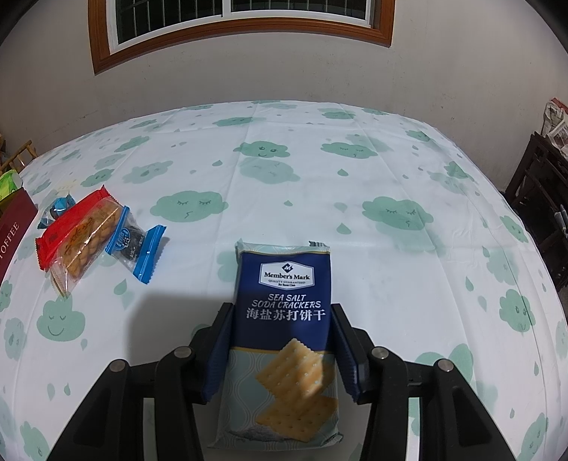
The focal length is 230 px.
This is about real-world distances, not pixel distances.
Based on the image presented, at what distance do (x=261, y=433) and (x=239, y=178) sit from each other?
204 mm

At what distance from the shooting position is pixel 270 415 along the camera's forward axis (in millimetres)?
70

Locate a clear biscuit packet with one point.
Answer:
(87, 243)

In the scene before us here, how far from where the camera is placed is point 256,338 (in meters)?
0.10

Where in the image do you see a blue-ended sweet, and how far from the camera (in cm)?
(135, 247), 13.8 cm

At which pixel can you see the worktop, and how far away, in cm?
(397, 251), 15.8 cm

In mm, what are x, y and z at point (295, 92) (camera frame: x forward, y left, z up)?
(961, -56, 663)

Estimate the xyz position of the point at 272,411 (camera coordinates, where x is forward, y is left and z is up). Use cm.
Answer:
(7.1, 0.5, -7.2)

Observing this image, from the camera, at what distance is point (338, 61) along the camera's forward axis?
843 mm

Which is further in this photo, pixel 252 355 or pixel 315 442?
pixel 252 355

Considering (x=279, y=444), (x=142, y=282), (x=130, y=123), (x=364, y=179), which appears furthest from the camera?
(x=130, y=123)

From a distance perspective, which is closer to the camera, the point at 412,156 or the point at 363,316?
the point at 363,316

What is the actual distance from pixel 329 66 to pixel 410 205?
1.00 metres

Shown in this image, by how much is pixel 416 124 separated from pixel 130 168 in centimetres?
53.9

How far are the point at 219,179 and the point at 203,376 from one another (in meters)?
0.19

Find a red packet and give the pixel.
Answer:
(66, 228)

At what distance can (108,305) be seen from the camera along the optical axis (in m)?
0.12

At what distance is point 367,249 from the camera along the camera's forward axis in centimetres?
15.8

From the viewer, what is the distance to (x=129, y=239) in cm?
13.7

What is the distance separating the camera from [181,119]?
36.6 cm

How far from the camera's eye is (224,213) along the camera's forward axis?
181 millimetres
